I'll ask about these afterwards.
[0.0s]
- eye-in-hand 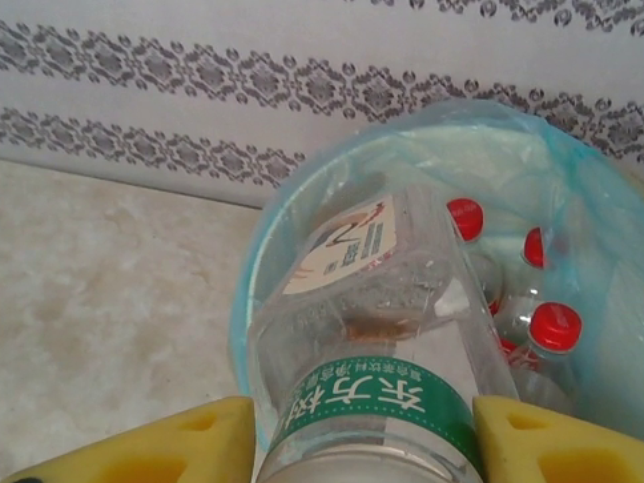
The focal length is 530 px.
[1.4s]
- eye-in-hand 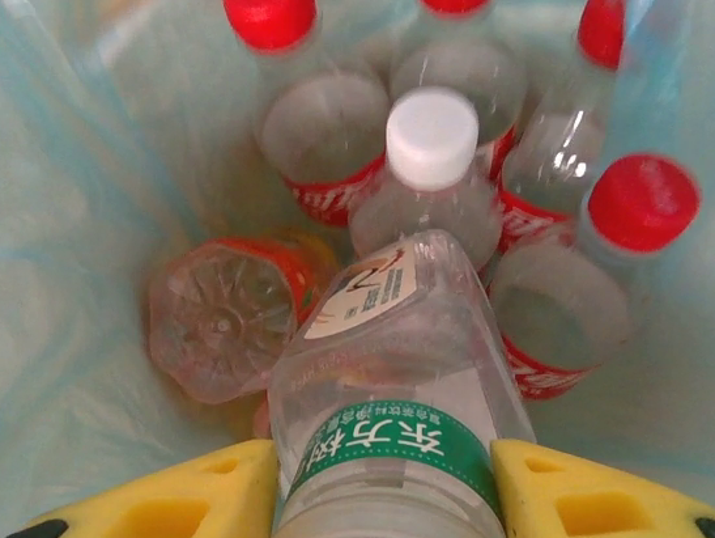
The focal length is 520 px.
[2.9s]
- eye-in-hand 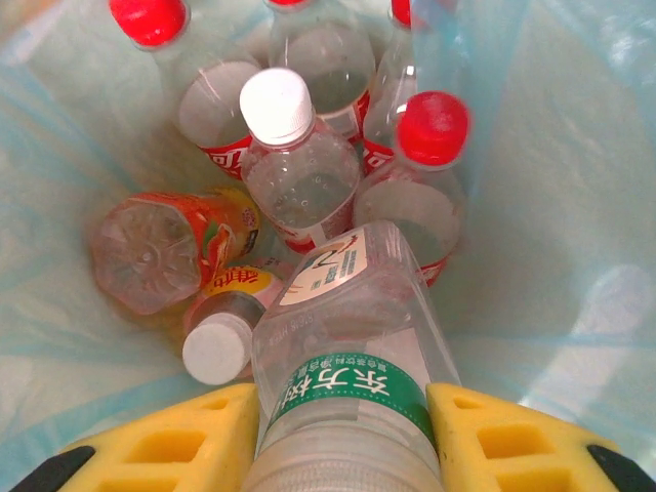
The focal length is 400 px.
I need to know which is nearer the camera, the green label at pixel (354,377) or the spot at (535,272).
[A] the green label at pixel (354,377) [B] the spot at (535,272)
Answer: A
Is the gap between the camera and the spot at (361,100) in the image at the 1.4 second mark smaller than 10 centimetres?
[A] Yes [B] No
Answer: B
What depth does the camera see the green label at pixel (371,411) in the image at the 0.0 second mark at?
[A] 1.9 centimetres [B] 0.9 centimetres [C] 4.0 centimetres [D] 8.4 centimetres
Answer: D
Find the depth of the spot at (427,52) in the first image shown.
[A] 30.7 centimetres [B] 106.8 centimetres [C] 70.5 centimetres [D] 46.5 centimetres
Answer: D
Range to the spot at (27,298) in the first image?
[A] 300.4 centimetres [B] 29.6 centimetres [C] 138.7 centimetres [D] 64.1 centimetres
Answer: D
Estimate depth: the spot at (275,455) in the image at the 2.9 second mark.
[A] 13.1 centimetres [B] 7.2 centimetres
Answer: B
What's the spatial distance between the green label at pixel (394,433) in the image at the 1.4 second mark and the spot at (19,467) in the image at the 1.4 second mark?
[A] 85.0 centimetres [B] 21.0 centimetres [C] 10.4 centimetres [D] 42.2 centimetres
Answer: C
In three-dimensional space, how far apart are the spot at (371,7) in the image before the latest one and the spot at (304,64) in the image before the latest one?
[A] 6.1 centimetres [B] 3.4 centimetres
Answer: B
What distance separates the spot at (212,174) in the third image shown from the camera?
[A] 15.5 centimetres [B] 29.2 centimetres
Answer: B
